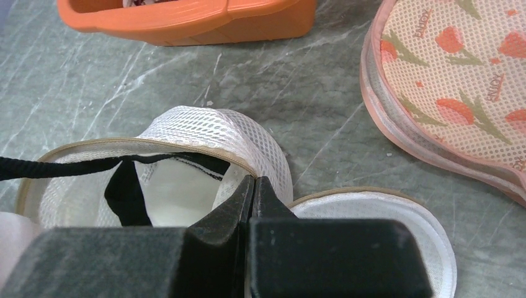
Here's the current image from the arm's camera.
**Which thirds line would the laundry bag at [443, 68] have to cross the centre of the frame to reach: right or left?**
Left

**Which way should a virtual pan shift the view, left or right, so that the laundry bag at [443, 68] drifts toward the centre?**
Right

